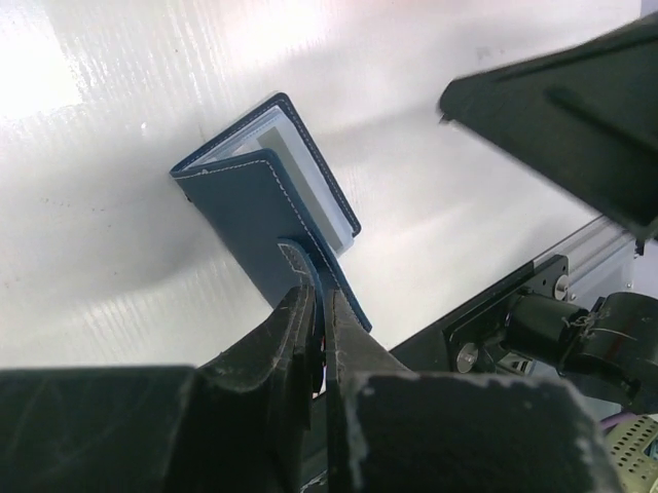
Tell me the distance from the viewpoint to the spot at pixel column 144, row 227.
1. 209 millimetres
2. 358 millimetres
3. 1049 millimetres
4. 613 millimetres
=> 1
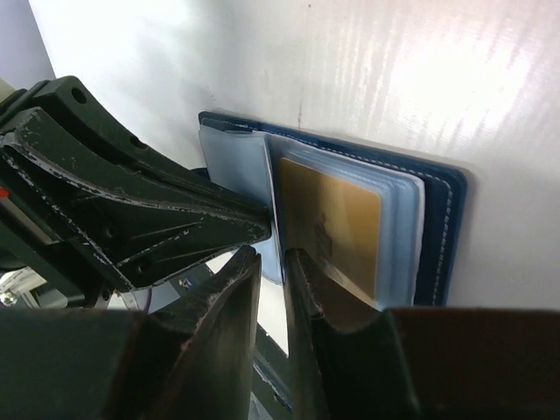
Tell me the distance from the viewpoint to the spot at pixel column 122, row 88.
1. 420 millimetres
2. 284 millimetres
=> 2
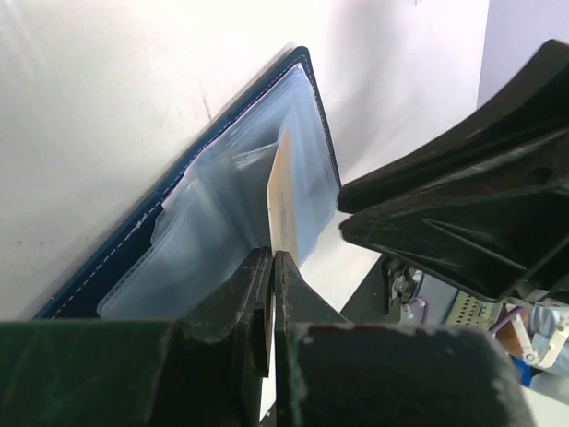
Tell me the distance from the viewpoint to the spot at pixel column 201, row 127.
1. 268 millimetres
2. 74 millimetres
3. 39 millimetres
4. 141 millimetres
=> 4
